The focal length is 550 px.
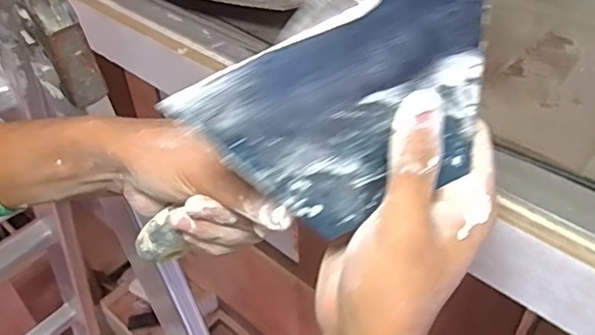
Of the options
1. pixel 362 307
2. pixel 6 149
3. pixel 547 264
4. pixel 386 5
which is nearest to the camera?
pixel 386 5

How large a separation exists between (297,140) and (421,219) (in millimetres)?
66

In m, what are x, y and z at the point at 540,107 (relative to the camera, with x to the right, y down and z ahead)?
(0.257, -0.063, 0.572)

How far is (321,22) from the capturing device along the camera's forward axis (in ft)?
0.72

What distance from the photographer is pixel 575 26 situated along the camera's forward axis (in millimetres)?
679

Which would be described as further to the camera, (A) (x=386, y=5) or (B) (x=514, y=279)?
(B) (x=514, y=279)

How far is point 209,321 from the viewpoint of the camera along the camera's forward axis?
233.9 cm

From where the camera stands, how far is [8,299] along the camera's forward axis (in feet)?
7.01

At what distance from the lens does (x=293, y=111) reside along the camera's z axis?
0.777 feet

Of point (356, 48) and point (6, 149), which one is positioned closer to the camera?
point (356, 48)

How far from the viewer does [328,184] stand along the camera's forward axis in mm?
257

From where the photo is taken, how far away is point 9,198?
34.4 cm

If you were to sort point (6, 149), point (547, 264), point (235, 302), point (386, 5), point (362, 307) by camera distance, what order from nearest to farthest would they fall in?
point (386, 5) < point (362, 307) < point (6, 149) < point (547, 264) < point (235, 302)

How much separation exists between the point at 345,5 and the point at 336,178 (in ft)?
0.27

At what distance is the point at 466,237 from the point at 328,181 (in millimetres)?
70

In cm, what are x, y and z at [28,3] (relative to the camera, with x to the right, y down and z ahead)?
(-18.6, -11.4, 37.6)

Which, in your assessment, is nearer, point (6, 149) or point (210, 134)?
point (210, 134)

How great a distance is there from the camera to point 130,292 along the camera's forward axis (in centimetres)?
225.3

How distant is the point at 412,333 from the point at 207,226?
12.4 centimetres

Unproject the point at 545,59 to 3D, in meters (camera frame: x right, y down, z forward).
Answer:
(0.286, -0.124, 0.621)

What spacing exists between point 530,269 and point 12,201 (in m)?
0.38

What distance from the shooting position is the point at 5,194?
13.46 inches

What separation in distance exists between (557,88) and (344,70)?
440 mm
